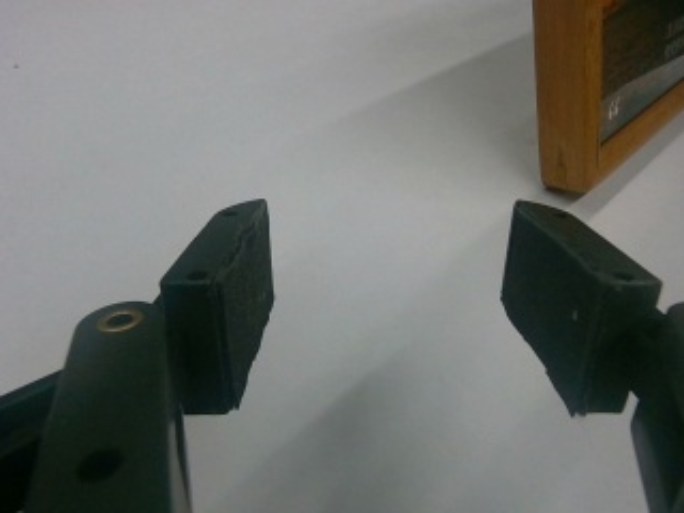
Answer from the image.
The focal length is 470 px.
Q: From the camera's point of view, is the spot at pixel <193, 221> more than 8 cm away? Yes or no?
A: yes
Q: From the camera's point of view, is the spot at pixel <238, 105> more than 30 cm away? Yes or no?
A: no
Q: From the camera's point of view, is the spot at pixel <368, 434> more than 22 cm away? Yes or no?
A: no
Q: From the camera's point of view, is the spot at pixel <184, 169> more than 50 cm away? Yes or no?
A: no
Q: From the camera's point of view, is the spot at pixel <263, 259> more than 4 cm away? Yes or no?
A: yes
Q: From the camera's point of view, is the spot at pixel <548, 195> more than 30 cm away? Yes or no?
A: no
